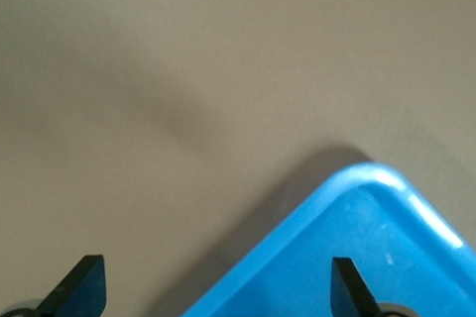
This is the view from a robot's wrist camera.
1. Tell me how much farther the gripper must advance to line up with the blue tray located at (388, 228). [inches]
I'd say 4.8 inches.
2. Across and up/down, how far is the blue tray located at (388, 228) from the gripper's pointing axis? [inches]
It's 4.7 inches right and 0.8 inches down.
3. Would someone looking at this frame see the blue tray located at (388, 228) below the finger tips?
No.
